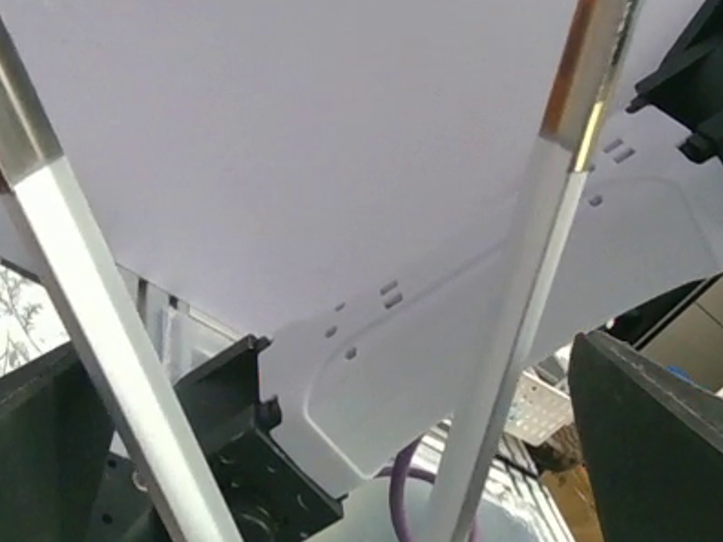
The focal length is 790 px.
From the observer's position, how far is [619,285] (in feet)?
0.930

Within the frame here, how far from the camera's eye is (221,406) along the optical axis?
32.6 centimetres

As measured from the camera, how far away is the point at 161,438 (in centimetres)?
12.9

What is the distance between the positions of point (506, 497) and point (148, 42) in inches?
22.86

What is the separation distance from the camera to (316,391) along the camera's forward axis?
30.5 centimetres

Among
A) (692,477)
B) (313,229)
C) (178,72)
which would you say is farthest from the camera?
(313,229)

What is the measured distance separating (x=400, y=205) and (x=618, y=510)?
55.4 cm

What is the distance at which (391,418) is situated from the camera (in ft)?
1.022

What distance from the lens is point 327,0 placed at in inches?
22.24

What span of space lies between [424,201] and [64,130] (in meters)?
0.293

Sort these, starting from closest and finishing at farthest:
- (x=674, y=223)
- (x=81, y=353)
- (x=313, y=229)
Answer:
1. (x=81, y=353)
2. (x=674, y=223)
3. (x=313, y=229)

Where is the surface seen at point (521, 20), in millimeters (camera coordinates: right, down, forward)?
(125, -195, 606)

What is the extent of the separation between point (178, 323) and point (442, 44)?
304mm

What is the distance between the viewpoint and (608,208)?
273mm

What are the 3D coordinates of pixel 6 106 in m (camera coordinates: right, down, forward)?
(-0.050, -0.023, 0.110)

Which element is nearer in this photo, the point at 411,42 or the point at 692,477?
the point at 692,477

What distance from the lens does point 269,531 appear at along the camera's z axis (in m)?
0.314

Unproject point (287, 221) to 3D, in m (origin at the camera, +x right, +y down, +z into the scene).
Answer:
(-0.061, -0.041, 0.653)

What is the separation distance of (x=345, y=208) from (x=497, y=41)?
7.18 inches

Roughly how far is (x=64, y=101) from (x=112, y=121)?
0.035 metres

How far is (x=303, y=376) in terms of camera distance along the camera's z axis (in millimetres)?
310

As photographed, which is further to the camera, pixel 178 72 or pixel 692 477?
pixel 178 72

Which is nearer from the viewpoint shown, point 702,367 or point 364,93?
point 364,93
